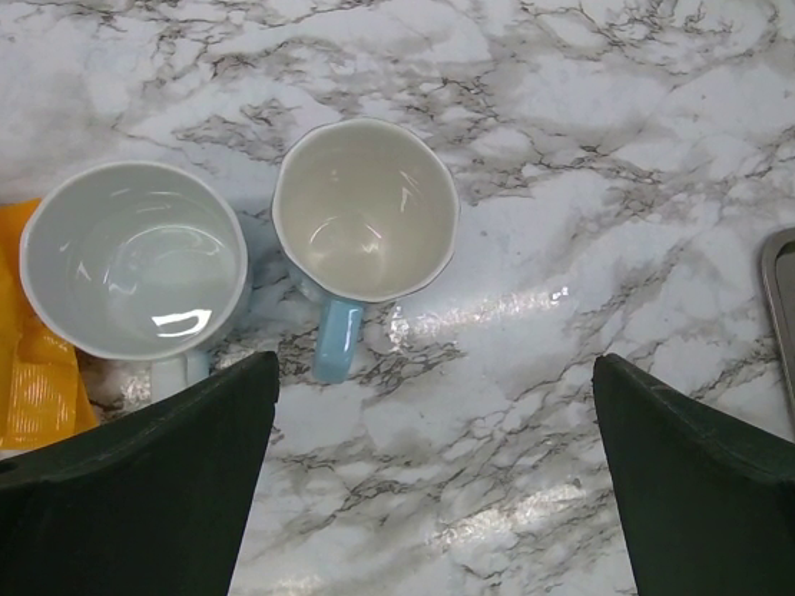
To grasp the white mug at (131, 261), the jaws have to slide left.
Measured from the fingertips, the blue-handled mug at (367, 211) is 0.179 meters away.
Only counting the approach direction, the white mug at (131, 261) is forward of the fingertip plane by 0.136 meters.
